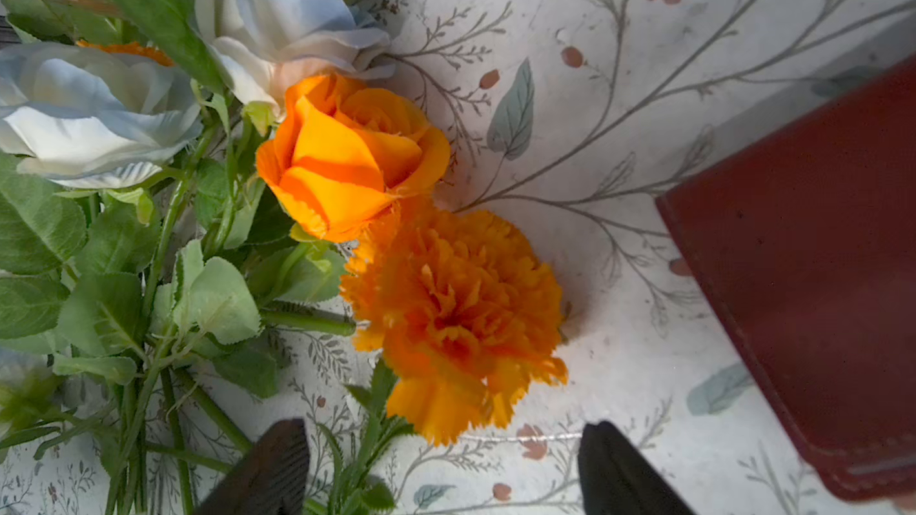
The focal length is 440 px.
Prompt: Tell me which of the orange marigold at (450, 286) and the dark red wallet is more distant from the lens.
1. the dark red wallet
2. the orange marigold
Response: 2

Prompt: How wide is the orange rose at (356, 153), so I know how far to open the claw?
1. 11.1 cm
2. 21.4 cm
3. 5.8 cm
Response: 3

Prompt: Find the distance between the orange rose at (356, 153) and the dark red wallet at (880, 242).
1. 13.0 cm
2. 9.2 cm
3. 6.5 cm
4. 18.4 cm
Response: 1

